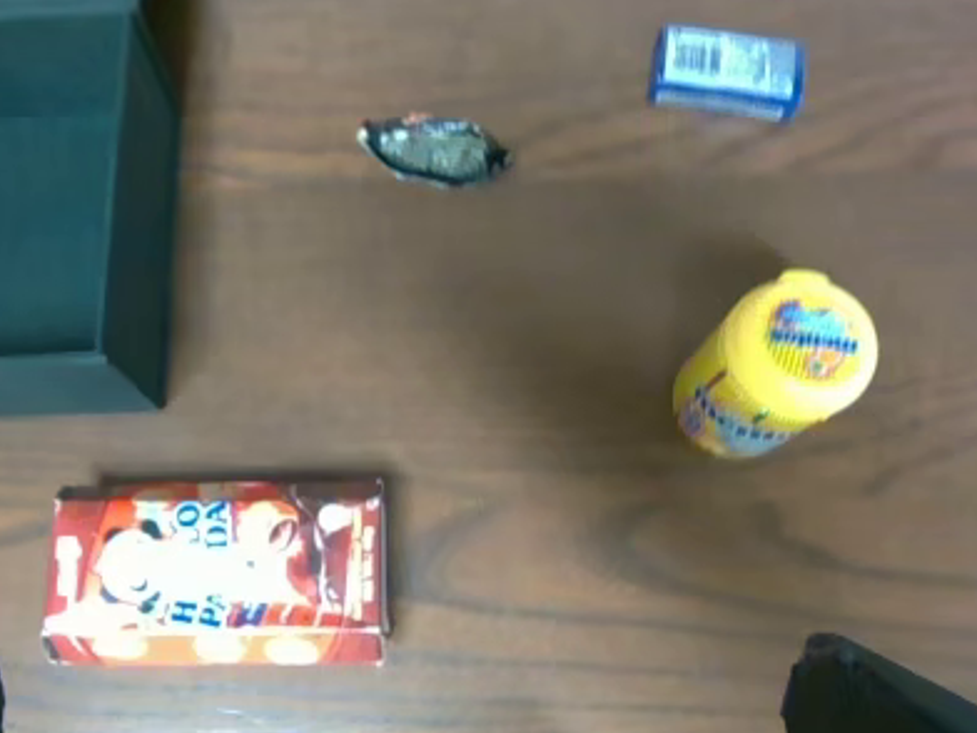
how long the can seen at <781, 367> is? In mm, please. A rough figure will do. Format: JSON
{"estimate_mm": 94}

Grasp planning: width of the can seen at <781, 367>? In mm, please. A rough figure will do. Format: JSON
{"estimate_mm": 54}

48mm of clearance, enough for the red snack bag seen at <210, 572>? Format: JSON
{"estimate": false}

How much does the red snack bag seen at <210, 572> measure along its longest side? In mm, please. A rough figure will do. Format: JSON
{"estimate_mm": 140}

